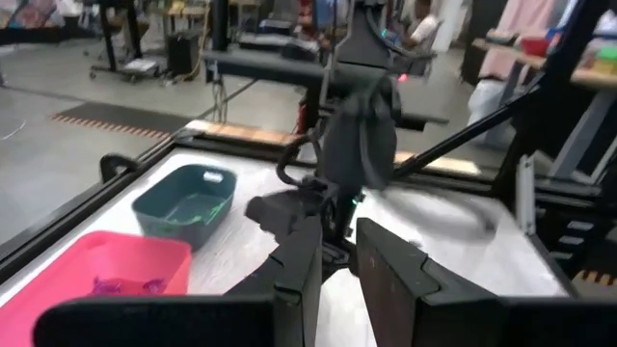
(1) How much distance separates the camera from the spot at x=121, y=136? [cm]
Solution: About 258.9cm from the camera.
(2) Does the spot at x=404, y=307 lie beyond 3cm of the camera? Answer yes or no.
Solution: Yes.
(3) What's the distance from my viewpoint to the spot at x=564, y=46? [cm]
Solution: It's about 50.8cm away.
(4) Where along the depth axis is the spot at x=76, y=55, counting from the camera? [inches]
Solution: Approximately 181.0in.
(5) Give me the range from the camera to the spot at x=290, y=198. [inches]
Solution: Looks like 11.7in.
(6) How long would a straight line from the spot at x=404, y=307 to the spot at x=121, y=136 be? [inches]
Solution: About 118.6in apart.
